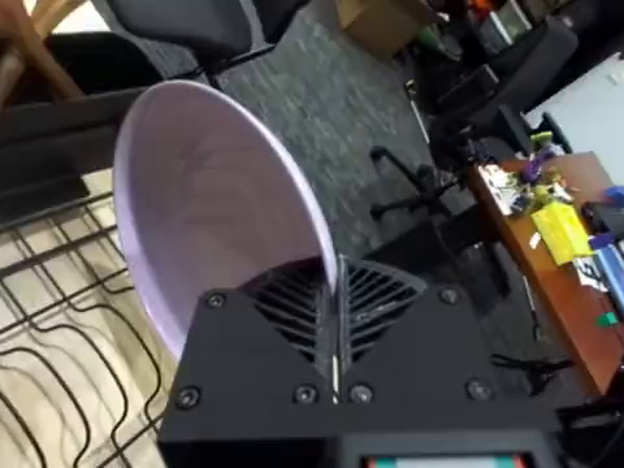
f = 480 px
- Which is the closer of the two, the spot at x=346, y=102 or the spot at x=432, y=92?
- the spot at x=346, y=102
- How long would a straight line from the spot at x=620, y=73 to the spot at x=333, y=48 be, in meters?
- approximately 1.59 m
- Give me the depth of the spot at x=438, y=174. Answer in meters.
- approximately 2.86 m
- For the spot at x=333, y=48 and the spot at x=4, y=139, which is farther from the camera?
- the spot at x=333, y=48
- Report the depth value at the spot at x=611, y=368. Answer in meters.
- approximately 1.32 m
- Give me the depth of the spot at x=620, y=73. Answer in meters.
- approximately 2.49 m
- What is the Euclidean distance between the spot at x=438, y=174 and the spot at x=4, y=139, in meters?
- approximately 2.77 m
